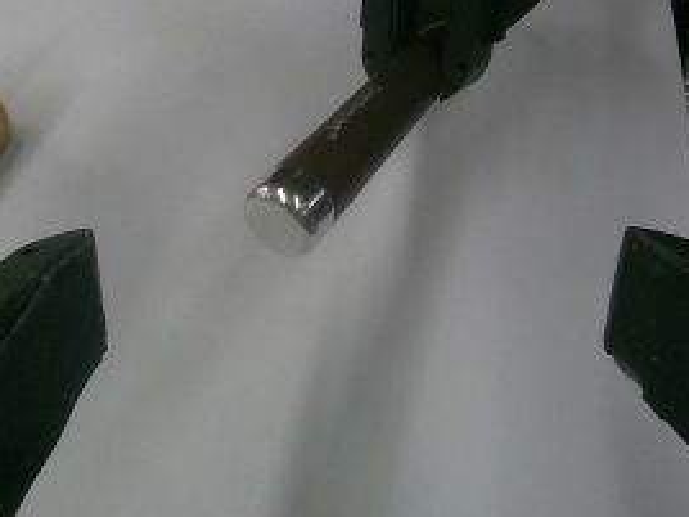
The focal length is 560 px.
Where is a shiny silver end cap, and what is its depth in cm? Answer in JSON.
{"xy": [289, 207], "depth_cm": 12.0}
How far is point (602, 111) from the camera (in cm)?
23.9
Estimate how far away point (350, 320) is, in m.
0.190
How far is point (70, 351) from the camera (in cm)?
8.1
